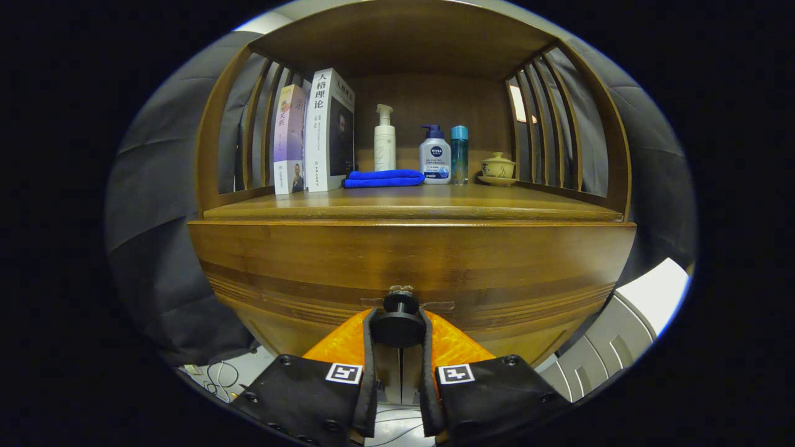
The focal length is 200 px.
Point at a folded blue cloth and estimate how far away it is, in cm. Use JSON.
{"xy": [384, 179], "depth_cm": 32.3}
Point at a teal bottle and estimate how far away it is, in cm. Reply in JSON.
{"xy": [459, 154], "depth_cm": 37.0}
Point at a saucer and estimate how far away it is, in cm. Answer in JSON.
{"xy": [497, 180], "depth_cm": 37.9}
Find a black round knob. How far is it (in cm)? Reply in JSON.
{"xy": [399, 323], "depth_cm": 11.7}
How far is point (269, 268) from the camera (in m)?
0.168
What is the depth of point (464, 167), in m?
0.382
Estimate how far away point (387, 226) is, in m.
0.148
